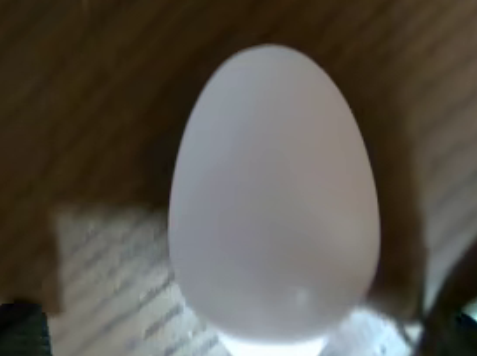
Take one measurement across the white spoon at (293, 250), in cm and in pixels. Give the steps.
True size ≈ 3.5 cm
Edge pixels: (170, 250), (378, 250)
Size in pixels = 378 - 170 = 208 px
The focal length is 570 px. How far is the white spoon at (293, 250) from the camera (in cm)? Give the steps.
Depth = focal length * true size / size in pixels = 570 * 3.5 / 208 = 9.6 cm
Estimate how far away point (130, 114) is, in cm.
9.3
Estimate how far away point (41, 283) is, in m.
0.101
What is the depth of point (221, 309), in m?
0.096
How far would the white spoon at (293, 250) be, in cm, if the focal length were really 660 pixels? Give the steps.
Depth = focal length * true size / size in pixels = 660 * 3.5 / 208 = 11.1 cm
